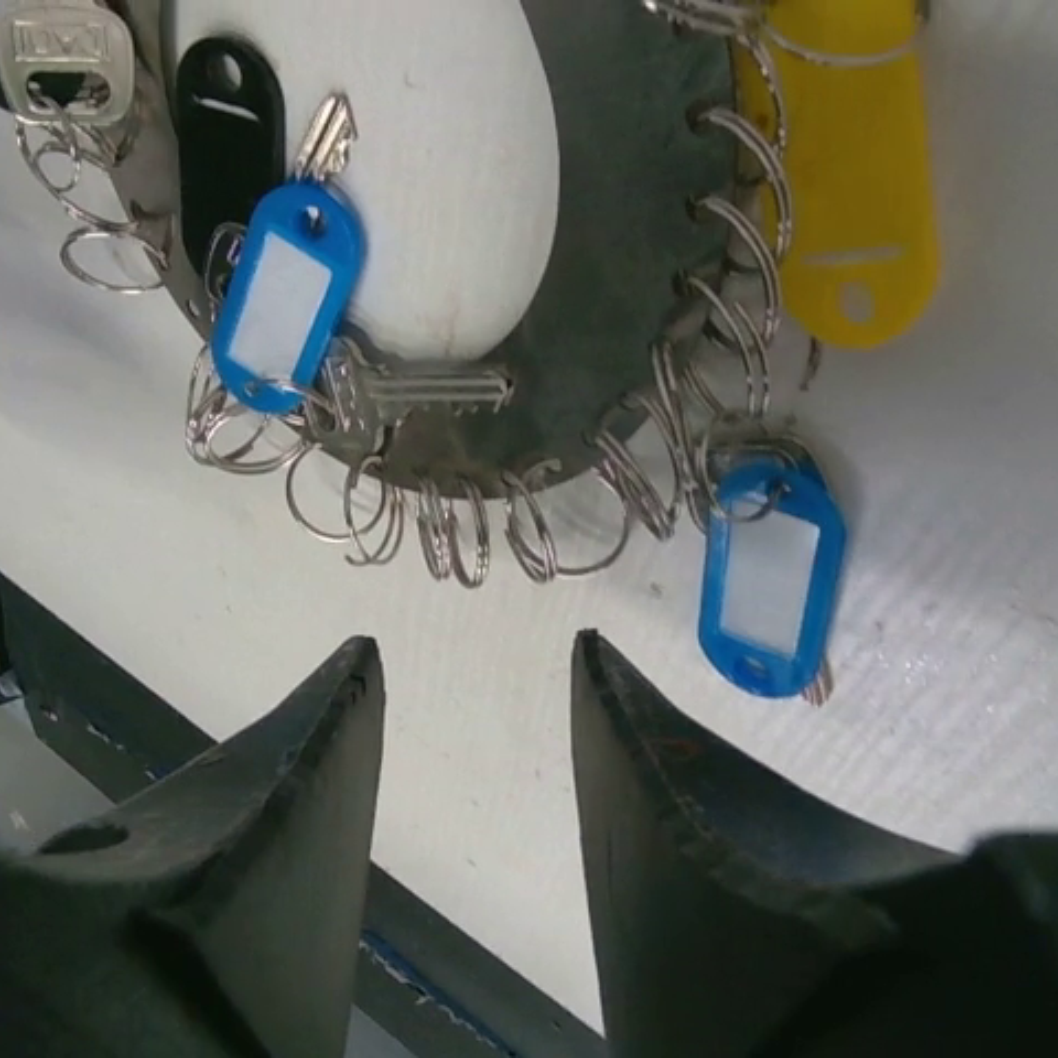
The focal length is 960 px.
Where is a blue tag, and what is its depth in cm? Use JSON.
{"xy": [305, 243], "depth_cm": 17.5}
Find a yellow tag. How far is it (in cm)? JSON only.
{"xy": [862, 258], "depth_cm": 12.0}
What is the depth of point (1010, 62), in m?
0.106
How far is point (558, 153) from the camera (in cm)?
14.4
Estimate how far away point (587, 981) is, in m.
0.275
